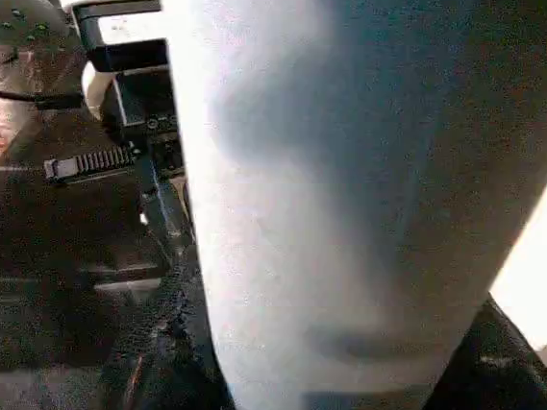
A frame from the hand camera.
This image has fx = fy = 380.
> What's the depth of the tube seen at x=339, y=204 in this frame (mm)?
Close to 48 mm.
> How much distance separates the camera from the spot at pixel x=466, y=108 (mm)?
Approximately 41 mm.
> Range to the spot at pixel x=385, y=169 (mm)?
It's 45 mm away.
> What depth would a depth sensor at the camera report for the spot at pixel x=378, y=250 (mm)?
Roughly 50 mm.
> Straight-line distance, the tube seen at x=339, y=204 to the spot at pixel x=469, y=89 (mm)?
Estimated: 19 mm.
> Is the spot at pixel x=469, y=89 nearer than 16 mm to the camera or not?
No
